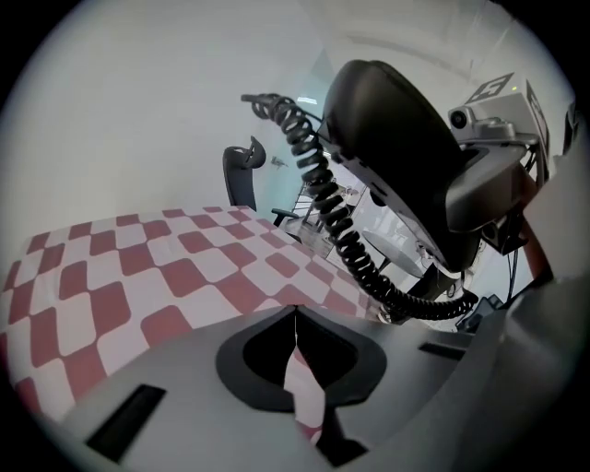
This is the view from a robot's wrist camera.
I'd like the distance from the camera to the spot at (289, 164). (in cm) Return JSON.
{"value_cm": 154}
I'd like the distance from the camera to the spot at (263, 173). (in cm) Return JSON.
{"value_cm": 129}
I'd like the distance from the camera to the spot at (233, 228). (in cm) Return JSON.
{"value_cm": 41}
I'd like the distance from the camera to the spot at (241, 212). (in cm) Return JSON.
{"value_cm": 53}
